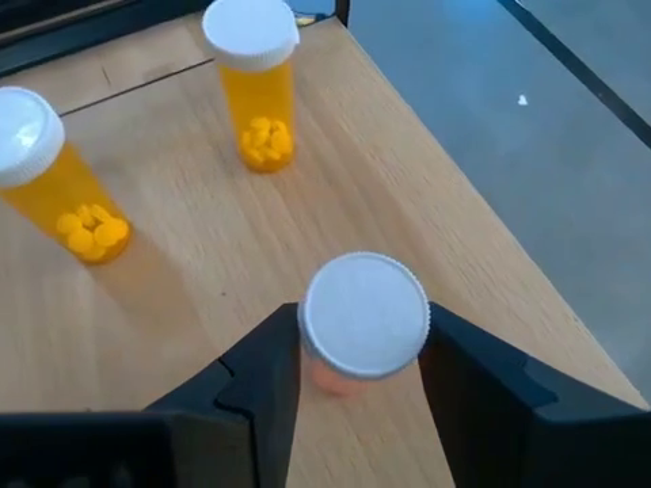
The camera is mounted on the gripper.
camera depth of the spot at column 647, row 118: 58.1 in
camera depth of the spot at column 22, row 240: 6.2 in
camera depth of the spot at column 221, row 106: 7.2 in
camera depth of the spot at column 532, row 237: 50.2 in
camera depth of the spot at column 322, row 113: 7.2 in
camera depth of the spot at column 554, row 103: 58.5 in
